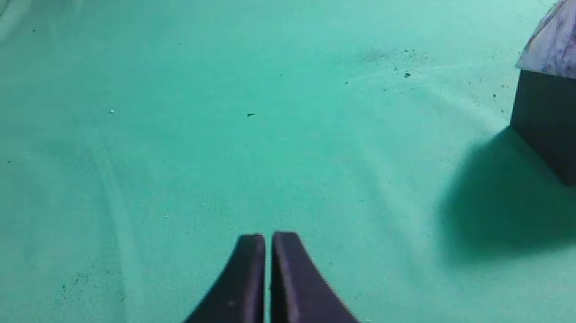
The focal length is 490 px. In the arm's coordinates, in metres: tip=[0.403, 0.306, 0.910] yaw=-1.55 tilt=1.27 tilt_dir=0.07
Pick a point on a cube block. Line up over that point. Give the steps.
Cube block: at (551, 123)
Going straight down, the gripper lands: below the picture
Offset right in the picture ≈ 0.154 m
Offset up in the picture ≈ 0.160 m
Picture right, in the arm's axes = (cos(yaw), sin(yaw)) = (cos(-1.55), sin(-1.55)) = (0.021, -1.000)
Picture up, in the arm's axes = (-sin(yaw), cos(yaw)) = (1.000, 0.021)
Move = offset right × picture right + offset up × picture up = 0.154 × (0.021, -1.000) + 0.160 × (1.000, 0.021) = (0.163, -0.151) m
Goal = tip + move = (0.403, 0.306) + (0.163, -0.151) = (0.566, 0.155) m
Length of the move = √(0.163² + (-0.151)²) = 0.222 m
Lined up before the move (within 0.02 m)? 0.222 ≥ 0.02, so no
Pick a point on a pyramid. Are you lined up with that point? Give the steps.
Pyramid: at (560, 38)
Going straight down, the gripper lands: below the picture
Offset right in the picture ≈ 0.152 m
Offset up in the picture ≈ 0.167 m
Picture right, in the arm's axes = (cos(yaw), sin(yaw)) = (cos(-1.55), sin(-1.55)) = (0.021, -1.000)
Picture up, in the arm's axes = (-sin(yaw), cos(yaw)) = (1.000, 0.021)
Move = offset right × picture right + offset up × picture up = 0.152 × (0.021, -1.000) + 0.167 × (1.000, 0.021) = (0.170, -0.148) m
Goal = tip + move = (0.403, 0.306) + (0.170, -0.148) = (0.573, 0.158) m
Length of the move = √(0.170² + (-0.148)²) = 0.225 m
Lined up (within 0.02 m)? 0.225 ≥ 0.02, so no
